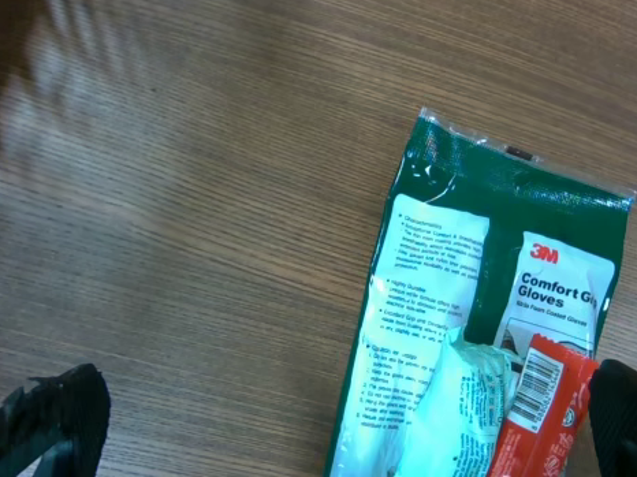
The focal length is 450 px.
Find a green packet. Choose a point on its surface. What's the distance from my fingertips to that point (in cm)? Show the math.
Where the fingertips would meet: at (354, 388), depth ≈ 9.5 cm
Green packet: at (496, 263), depth ≈ 23.0 cm
Forward = object depth - fingertip depth = 23.0 - 9.5 = 13.5 cm
Right of the fingertips ≈ 7.2 cm
Down from the fingertips ≈ -1.8 cm
Total distance = √(forward² + right² + down²) = √(13.5² + 7.2² + (-1.8)²) = 15.4 cm
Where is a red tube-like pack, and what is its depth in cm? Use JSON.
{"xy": [551, 403], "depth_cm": 18.8}
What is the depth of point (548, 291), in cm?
23.3
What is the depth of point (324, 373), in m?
0.225
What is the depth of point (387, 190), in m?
0.240
